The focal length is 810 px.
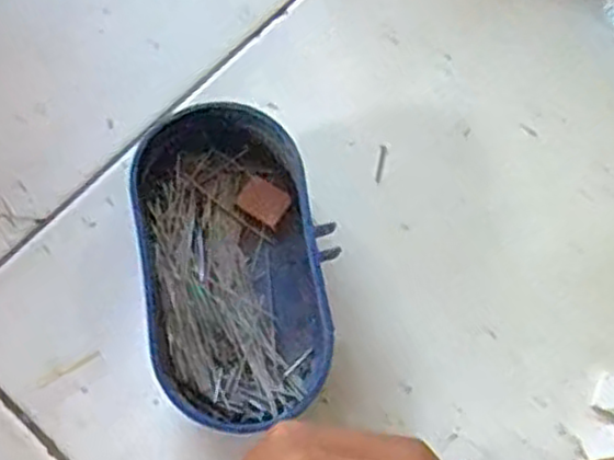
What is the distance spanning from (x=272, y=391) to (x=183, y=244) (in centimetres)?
8.6

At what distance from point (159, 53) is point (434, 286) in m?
0.20

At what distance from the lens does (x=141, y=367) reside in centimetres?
40.4

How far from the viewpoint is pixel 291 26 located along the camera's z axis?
46.7 centimetres

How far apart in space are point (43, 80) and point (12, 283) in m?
0.11

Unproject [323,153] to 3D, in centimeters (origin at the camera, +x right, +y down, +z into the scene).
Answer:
(0.9, -4.2, 44.1)

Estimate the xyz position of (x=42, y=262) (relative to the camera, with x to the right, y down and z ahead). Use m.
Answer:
(-0.136, 0.017, 0.422)

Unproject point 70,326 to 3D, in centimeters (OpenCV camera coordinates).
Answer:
(-11.9, 4.9, 41.2)

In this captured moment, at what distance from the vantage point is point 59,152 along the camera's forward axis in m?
0.44

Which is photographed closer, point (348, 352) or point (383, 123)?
point (348, 352)

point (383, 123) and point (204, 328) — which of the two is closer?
point (204, 328)

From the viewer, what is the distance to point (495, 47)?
45.4 centimetres

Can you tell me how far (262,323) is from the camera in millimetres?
406

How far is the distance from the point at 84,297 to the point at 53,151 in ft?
0.27

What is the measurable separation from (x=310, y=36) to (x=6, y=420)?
26.1cm

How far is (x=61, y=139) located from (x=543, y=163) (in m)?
0.26

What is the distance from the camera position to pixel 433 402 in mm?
403

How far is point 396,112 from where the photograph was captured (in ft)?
1.48

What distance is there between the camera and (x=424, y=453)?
316mm

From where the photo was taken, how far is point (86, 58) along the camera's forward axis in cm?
45.8
